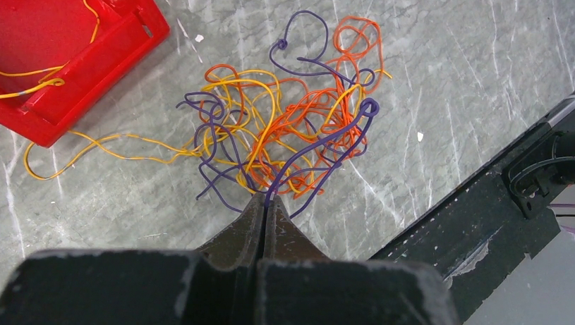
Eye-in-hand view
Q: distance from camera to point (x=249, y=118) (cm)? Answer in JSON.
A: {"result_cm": 26.9}
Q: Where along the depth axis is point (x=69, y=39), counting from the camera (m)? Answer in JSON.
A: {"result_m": 0.224}
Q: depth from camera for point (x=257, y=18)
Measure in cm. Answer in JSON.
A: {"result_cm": 28.1}
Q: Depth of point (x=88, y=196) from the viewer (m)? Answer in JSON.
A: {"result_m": 0.223}
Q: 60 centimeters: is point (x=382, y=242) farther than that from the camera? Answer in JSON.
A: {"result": false}
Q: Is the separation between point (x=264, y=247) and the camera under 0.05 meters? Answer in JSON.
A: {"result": false}
